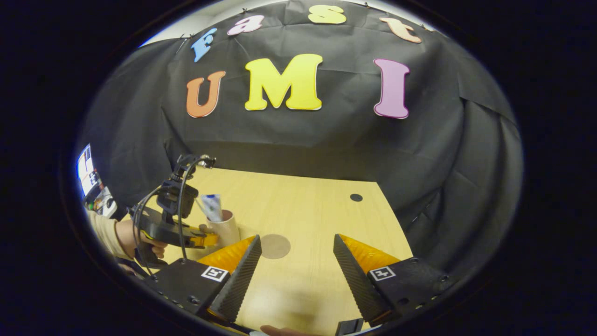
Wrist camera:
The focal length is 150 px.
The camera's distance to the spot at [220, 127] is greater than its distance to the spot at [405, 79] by 276 mm.
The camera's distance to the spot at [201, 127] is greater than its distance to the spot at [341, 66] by 227 mm.
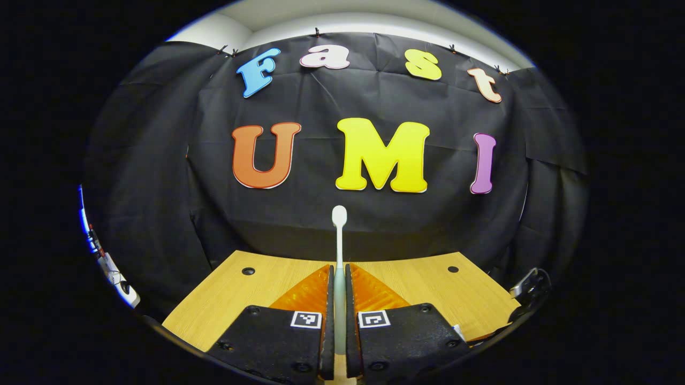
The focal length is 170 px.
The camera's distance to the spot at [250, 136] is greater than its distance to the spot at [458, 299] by 205 mm.
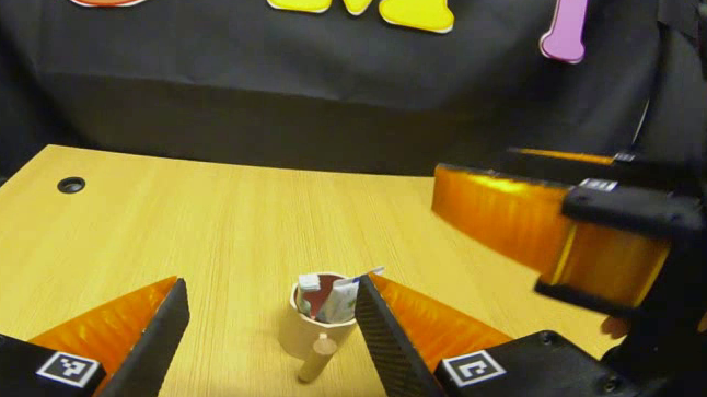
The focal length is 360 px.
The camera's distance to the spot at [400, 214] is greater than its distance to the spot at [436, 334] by 464 mm.
